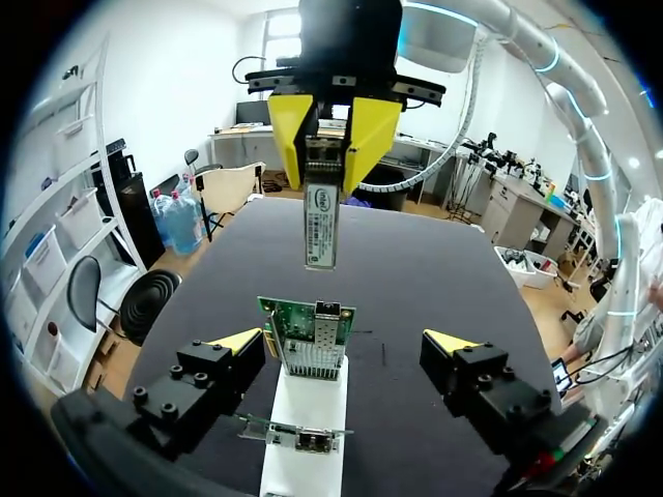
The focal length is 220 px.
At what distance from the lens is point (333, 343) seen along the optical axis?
153mm

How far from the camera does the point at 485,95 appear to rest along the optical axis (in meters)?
1.759

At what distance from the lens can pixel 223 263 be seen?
1.187 ft

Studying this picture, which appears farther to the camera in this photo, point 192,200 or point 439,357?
point 192,200

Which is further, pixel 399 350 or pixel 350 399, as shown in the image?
pixel 399 350

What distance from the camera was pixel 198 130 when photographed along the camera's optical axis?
1.805 meters

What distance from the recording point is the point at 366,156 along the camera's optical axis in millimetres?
77

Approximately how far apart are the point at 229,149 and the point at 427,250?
2.941 metres

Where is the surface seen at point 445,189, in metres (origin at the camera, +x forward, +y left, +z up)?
(2.527, -1.358, 0.824)

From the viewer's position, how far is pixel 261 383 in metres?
0.212

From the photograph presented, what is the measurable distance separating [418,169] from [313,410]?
2544mm

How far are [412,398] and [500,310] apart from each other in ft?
0.845

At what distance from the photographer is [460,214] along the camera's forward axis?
2.363 meters

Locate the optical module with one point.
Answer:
(320, 223)

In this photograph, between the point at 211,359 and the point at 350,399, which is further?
the point at 350,399

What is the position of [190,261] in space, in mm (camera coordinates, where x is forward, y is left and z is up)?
(1388, 1169, -63)

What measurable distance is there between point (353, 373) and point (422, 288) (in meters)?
0.197

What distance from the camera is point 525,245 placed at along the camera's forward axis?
1.531 metres
